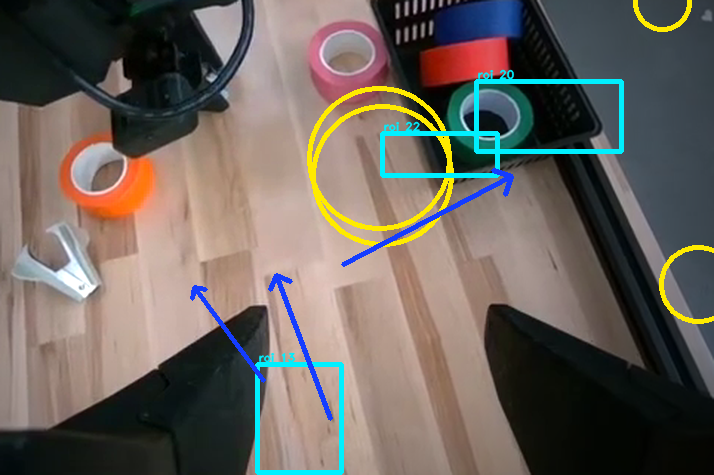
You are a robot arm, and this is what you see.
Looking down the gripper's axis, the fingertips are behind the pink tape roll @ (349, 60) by 12.9 in.
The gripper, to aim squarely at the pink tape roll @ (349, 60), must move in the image up.
